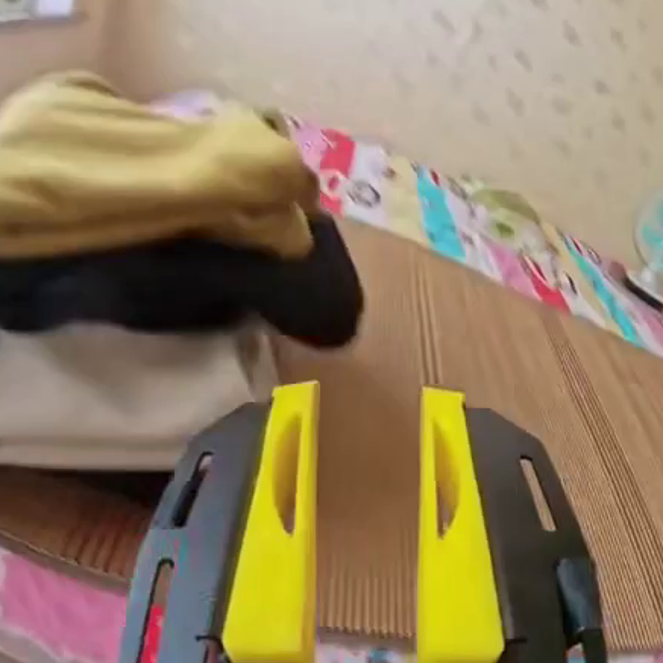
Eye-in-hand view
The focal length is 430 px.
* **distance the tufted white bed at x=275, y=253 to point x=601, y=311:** not in frame
* **point x=176, y=88 range from camera:** 1585 mm
* **closer: point x=408, y=490 or the brown ribbed mat at x=551, y=414:** point x=408, y=490
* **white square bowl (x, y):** can't see any white square bowl
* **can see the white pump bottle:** no
* **point x=389, y=458 depth:** 475 mm
